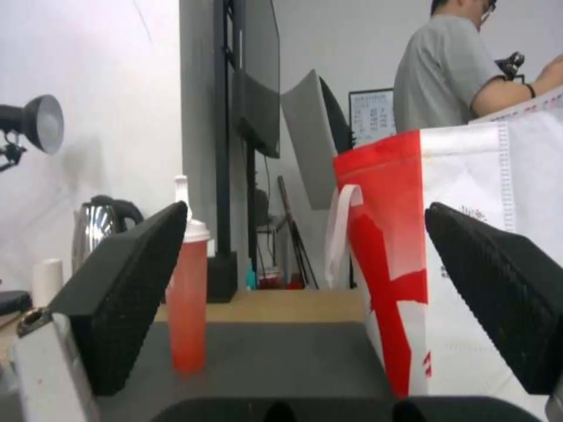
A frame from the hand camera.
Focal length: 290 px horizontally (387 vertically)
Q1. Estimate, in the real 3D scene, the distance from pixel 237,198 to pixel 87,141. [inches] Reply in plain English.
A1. Straight-line distance, pixel 237,198 to pixel 87,141: 24.4 in.

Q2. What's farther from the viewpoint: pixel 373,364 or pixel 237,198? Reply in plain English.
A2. Between pixel 237,198 and pixel 373,364, the one that lies farther from the camera is pixel 237,198.

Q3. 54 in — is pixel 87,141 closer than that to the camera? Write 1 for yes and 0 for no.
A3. 1

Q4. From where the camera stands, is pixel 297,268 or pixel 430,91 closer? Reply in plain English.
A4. Of pixel 297,268 and pixel 430,91, nearest the camera position is pixel 430,91.

